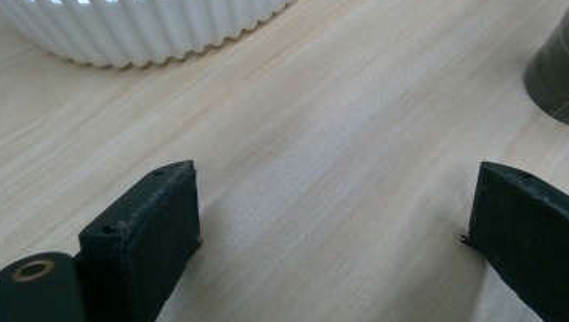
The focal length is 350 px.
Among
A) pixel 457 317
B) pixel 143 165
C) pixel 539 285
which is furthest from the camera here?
pixel 143 165

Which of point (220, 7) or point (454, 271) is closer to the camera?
point (454, 271)

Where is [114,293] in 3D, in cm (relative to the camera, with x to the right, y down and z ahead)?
(-3.0, 2.3, 6.3)

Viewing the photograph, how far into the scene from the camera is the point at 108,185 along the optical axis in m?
0.12

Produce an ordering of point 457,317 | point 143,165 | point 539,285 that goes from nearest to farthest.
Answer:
point 539,285, point 457,317, point 143,165

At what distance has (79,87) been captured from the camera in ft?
0.44

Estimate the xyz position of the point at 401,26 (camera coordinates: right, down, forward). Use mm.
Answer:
(49, -57, 142)

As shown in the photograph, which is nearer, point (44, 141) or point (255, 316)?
point (255, 316)

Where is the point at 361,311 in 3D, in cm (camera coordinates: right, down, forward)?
(2.1, 4.1, 9.4)

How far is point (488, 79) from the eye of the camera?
12.8 cm

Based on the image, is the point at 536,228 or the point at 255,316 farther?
the point at 255,316

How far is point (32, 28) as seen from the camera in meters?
0.12

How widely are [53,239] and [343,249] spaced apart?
0.09m

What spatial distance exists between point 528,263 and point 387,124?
63mm

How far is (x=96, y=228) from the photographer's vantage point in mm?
63

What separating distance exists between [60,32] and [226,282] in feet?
0.32

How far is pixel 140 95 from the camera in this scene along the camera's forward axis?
131 millimetres

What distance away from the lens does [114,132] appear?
124mm

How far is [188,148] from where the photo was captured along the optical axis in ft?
0.39

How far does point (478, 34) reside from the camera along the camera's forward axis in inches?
5.46

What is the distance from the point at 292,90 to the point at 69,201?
82mm

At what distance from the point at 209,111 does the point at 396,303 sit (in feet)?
0.29

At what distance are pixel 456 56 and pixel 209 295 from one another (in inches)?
4.88
